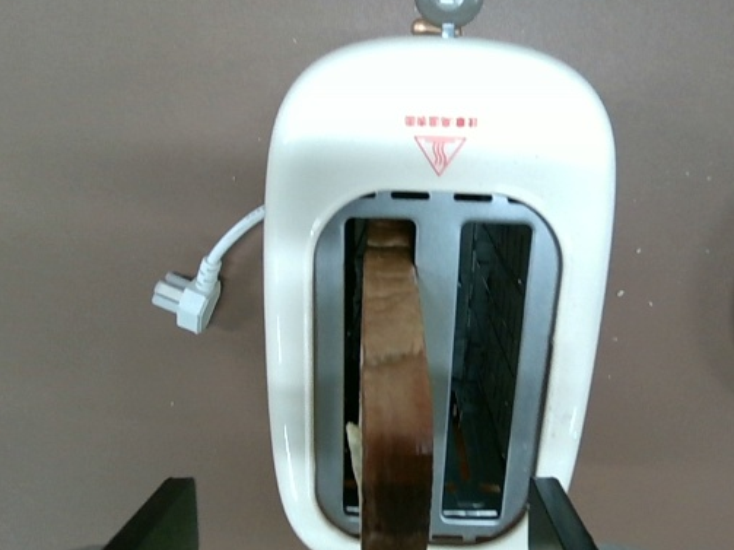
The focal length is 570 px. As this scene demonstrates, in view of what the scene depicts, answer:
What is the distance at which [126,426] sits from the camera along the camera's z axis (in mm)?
420

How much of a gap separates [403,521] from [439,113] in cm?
12.4

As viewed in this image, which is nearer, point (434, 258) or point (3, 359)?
point (434, 258)

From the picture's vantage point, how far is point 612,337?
37.7cm

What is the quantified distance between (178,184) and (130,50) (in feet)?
0.27

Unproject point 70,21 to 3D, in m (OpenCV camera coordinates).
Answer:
(-0.173, -0.149, 0.339)

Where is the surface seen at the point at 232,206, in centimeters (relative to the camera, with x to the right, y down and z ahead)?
(-8.5, -4.4, 36.5)

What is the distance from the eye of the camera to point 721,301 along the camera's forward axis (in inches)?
14.29

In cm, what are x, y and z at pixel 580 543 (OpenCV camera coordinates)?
(4.4, 5.5, 11.3)

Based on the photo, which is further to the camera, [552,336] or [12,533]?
[12,533]

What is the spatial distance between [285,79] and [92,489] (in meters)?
0.34

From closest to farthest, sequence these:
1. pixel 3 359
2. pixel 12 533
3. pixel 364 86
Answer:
pixel 364 86 → pixel 3 359 → pixel 12 533

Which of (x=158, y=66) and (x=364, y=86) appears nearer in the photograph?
(x=364, y=86)

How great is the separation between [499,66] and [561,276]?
7.7 cm

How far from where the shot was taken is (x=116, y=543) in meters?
0.12

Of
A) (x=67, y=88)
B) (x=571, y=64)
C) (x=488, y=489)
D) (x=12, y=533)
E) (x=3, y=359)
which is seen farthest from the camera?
(x=12, y=533)

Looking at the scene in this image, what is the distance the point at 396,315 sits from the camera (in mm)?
176

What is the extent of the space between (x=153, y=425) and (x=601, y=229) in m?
0.35

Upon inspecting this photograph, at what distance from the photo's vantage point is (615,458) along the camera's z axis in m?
0.41

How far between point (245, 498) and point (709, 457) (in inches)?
13.68

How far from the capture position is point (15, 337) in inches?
15.87

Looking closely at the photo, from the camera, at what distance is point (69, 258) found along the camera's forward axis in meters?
0.38

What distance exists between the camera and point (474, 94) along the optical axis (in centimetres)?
18.2
